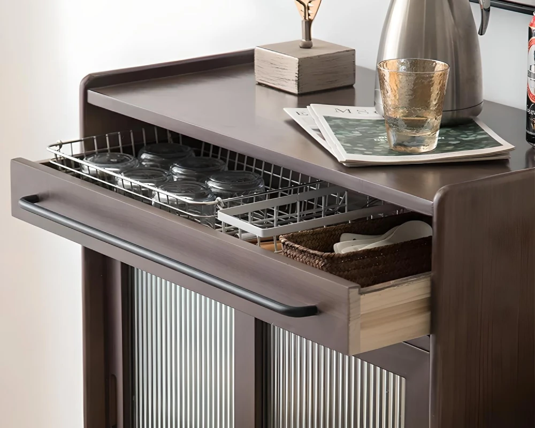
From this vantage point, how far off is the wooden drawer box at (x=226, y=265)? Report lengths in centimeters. 180.4 centimeters.
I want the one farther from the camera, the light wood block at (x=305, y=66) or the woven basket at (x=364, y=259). The light wood block.
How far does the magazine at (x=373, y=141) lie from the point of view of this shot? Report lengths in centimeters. 189.0 centimeters.
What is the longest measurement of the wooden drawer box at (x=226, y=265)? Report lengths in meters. 0.586 meters.
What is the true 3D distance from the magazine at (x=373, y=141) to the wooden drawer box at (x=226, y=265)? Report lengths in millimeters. 276 millimeters.
